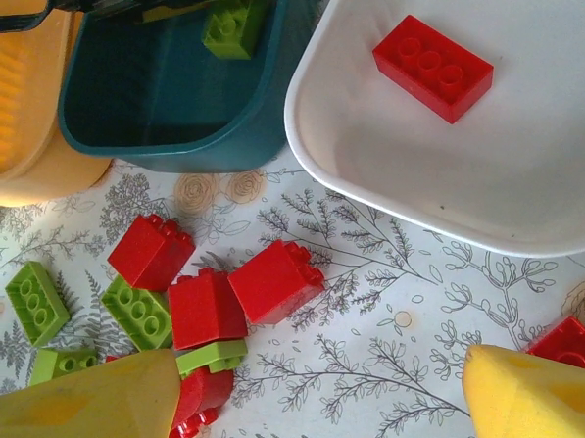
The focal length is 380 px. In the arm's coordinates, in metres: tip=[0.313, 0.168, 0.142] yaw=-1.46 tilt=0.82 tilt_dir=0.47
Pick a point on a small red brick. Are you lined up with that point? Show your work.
Small red brick: at (578, 344)
Going straight down, the gripper lands at: (401, 353)
Offset right in the image ≈ 0.080 m
Offset up in the image ≈ 0.004 m
Image right, in the arm's axes = (cos(yaw), sin(yaw)) = (cos(-1.46), sin(-1.46)) = (0.111, -0.994)
Image up, in the arm's axes = (-sin(yaw), cos(yaw)) = (0.994, 0.111)
Move = offset right × image right + offset up × image up = 0.080 × (0.111, -0.994) + 0.004 × (0.994, 0.111) = (0.013, -0.079) m
New position = tip + move = (0.313, 0.168) + (0.013, -0.079) = (0.326, 0.089) m
Distance to move = √(0.013² + (-0.079)²) = 0.080 m
Lined up (within 0.02 m)? 0.080 ≥ 0.02, so no
